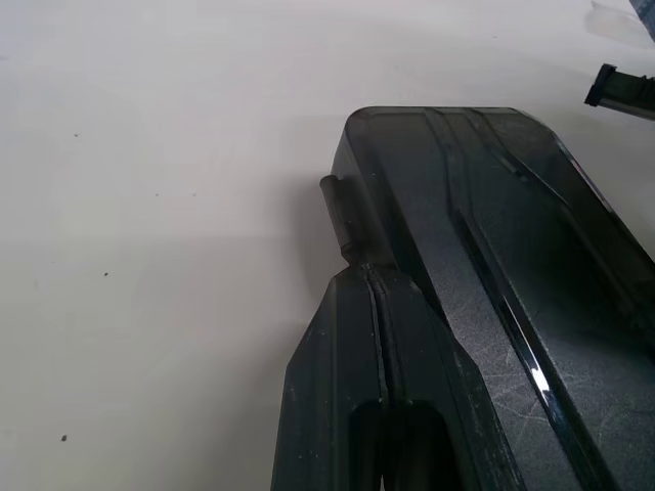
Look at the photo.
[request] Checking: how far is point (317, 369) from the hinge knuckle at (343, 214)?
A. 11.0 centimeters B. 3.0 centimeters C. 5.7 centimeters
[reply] C
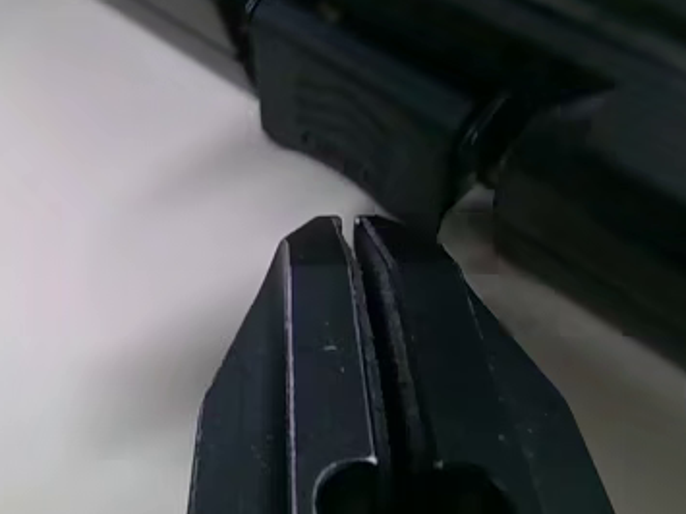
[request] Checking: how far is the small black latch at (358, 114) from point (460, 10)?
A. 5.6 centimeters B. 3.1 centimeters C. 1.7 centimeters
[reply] C
